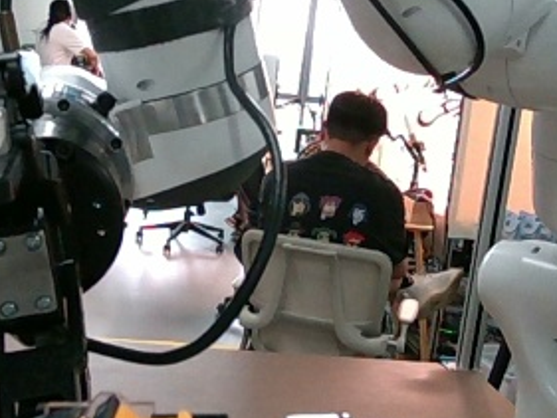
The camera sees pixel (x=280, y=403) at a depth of 1.34 metres.
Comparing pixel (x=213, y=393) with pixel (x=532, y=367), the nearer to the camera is pixel (x=532, y=367).
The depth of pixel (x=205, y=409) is 1.28 metres.
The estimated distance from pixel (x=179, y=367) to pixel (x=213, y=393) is 0.12 metres.
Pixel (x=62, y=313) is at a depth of 0.35 metres.
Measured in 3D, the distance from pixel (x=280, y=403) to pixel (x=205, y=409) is 0.14 metres.
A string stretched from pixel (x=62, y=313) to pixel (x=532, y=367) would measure 0.67 metres.
